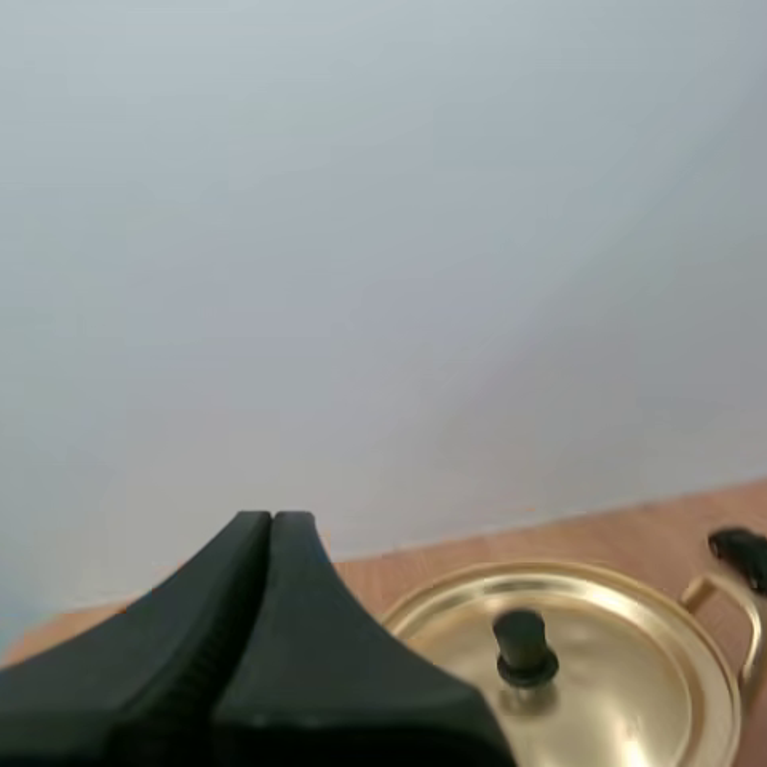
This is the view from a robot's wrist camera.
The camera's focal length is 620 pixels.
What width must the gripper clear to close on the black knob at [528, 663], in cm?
2.0
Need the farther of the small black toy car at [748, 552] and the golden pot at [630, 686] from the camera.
small black toy car
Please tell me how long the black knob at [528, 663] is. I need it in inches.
1.3
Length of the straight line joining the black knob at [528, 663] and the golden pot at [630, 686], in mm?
43
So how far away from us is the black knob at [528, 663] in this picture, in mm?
275
